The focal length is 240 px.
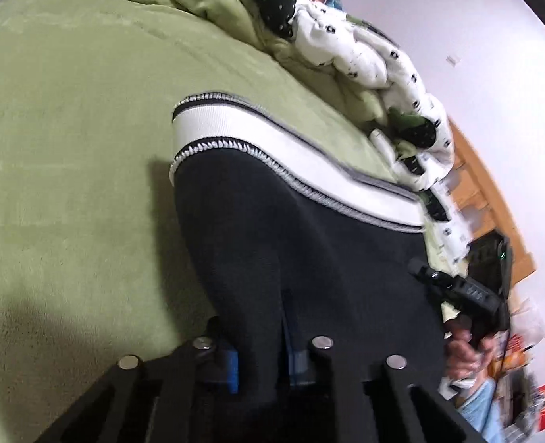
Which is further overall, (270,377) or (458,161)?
(458,161)

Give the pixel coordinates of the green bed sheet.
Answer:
[46,155]

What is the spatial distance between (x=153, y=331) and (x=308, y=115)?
434mm

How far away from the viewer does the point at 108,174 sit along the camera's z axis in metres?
0.126

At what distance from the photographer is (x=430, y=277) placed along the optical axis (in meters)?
0.230

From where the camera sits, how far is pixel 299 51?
502 mm

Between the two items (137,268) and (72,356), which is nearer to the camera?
(72,356)

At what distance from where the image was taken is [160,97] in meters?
0.193

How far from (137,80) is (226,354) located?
0.247 m

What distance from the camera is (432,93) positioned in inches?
44.30

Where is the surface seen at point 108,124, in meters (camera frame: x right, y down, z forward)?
(-0.121, -0.074, 0.142)

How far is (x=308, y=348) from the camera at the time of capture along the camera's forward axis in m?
0.076

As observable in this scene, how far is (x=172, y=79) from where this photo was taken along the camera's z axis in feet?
0.727

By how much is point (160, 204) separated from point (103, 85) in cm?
13.8

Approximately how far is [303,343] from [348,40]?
0.642 m

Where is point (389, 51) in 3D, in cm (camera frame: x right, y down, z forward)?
(32.4, -46.4, 49.0)

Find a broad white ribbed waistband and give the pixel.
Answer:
(264, 148)

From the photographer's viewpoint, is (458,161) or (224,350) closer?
(224,350)

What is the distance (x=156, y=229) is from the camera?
0.131m
